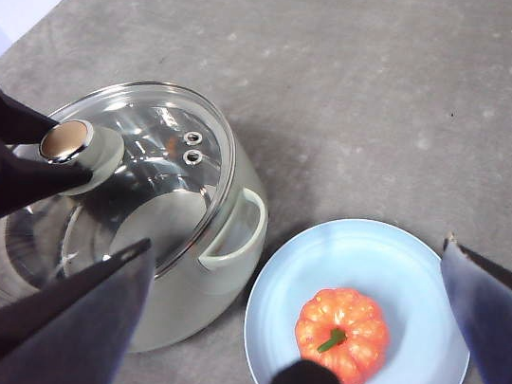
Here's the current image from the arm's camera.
**Compute the up-down displacement of the plate at pixel x=395, y=273 from the gripper's pointing axis in the gripper's frame. Report lengths in millimeters. Digits only. Count down as positive.**
177

**Would moving the gripper 400 millimeters in its pointing direction leave it still before the plate at pixel x=395, y=273?**
no

**The plate at pixel x=395, y=273, relative to the gripper: left side or right side?**
right

